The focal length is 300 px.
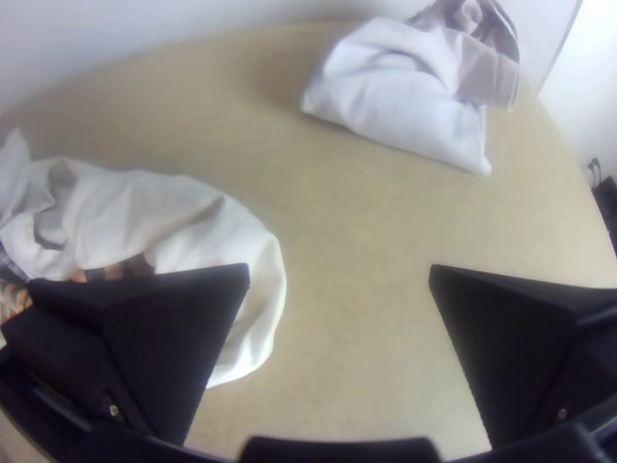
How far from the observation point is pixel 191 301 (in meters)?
0.075

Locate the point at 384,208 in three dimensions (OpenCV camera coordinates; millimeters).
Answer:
(58, -17, 222)

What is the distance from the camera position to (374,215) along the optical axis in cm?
22.0

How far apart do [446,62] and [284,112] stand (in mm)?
164

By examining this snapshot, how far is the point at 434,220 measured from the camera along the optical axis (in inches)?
8.41

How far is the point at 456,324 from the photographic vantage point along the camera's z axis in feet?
0.278

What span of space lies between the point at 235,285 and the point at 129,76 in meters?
0.441

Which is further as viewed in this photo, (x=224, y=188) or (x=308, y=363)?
(x=224, y=188)

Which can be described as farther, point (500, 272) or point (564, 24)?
point (564, 24)

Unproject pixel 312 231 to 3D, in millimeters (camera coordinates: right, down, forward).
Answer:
(3, 0, 220)

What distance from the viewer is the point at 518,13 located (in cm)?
36.9

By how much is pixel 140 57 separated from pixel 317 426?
1.809 ft

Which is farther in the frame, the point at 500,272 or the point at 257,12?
the point at 257,12

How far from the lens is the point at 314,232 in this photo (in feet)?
0.718

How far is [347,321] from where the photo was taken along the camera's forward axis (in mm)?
190

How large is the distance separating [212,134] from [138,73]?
23.8 cm

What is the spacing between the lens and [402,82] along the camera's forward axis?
0.197 metres

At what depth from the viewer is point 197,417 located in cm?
16.7

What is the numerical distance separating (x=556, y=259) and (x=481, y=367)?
0.199 m

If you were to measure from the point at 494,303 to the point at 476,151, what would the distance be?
0.601 feet

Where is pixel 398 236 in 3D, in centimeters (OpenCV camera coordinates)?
(6.6, 0.4, 21.2)

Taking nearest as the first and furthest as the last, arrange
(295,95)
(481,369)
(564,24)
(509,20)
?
1. (481,369)
2. (509,20)
3. (295,95)
4. (564,24)

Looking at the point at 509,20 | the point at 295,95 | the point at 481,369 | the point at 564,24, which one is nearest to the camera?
the point at 481,369
